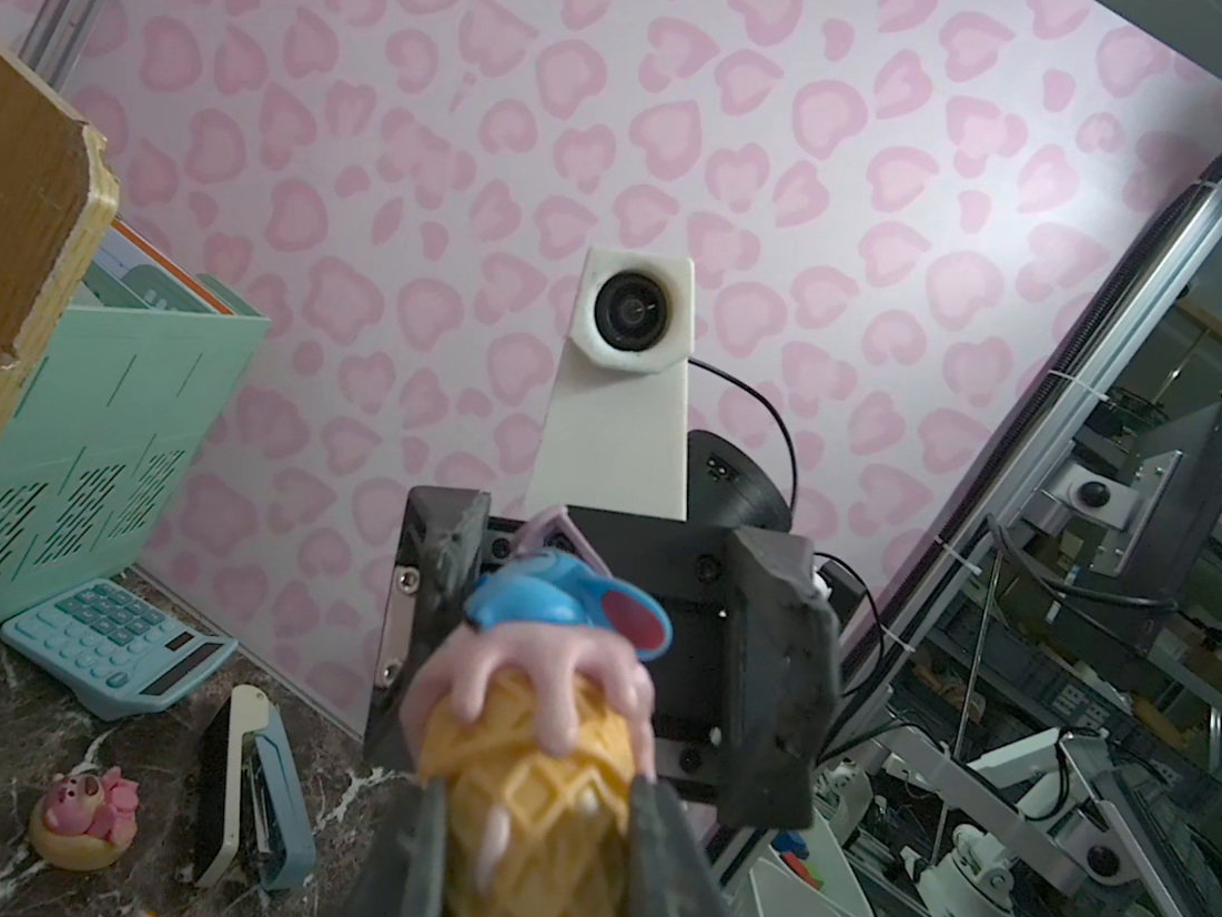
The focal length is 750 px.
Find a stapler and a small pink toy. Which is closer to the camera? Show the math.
Stapler: at (253, 818), depth ~ 55.0 cm
Small pink toy: at (83, 824), depth ~ 46.6 cm
Compare the depths: 46.6 < 55.0
Closer: small pink toy
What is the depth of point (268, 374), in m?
0.807
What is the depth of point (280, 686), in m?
0.725
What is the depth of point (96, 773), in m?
0.530
